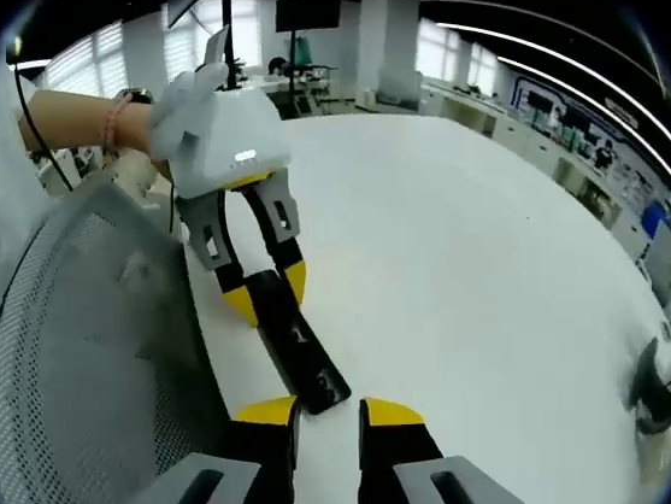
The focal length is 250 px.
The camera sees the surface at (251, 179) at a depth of 13.4cm.
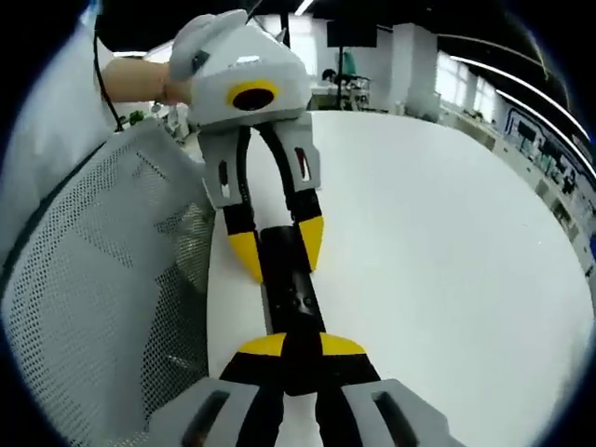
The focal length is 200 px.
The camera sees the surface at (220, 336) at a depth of 13.9cm.
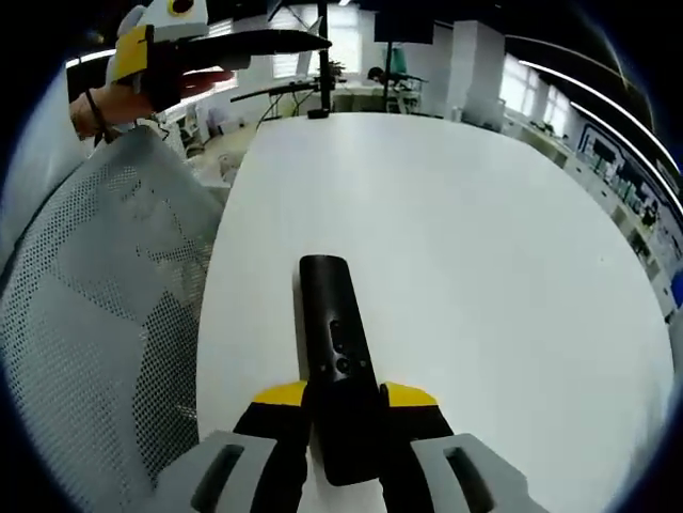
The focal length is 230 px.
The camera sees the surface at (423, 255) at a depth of 19.2cm.
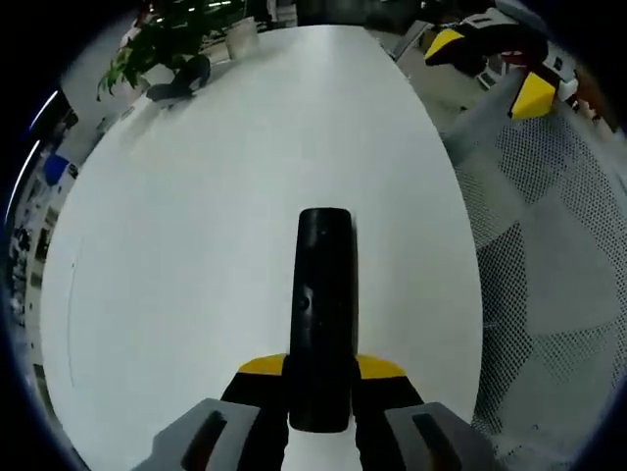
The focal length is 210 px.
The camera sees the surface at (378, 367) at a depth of 8.8cm.
